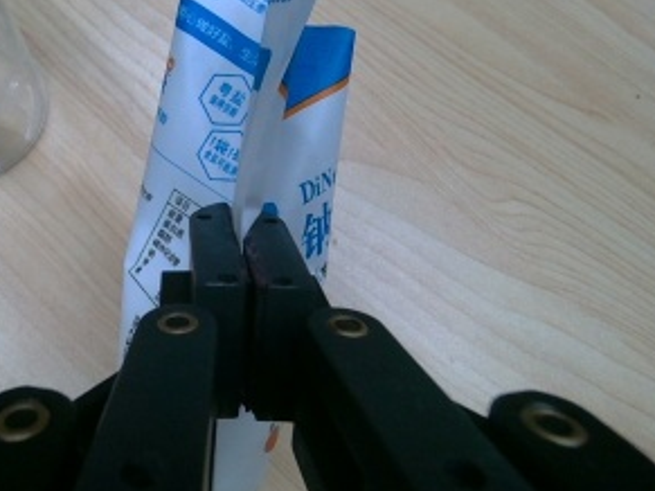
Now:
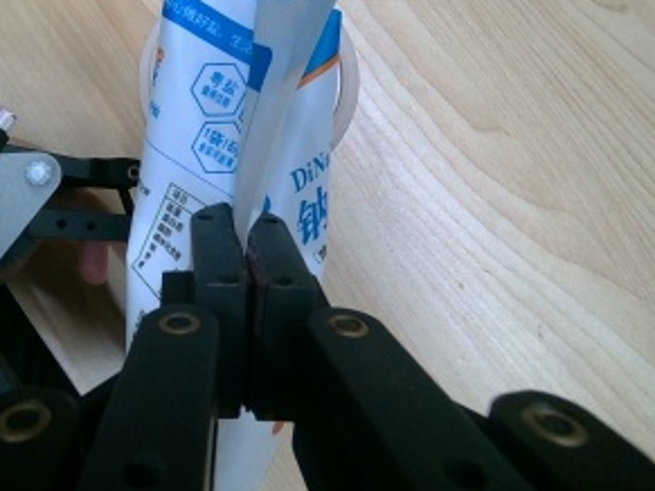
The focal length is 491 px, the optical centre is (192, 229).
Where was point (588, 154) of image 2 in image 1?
hidden
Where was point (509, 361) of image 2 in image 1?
hidden
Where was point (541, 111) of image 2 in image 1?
hidden
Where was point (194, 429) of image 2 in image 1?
on the gripper
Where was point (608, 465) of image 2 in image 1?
on the gripper
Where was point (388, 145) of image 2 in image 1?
[136, 83]
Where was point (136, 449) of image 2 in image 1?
on the gripper
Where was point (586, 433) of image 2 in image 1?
on the gripper
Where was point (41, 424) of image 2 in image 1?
on the gripper
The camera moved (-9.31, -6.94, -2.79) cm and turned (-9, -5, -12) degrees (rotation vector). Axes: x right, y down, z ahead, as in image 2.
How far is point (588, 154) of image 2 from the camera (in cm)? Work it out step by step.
Same point in image 1: hidden, so can't triangulate
Depth ≈ 26.1 cm
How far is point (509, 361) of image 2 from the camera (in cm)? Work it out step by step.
Same point in image 1: hidden, so can't triangulate
Depth ≈ 25.3 cm
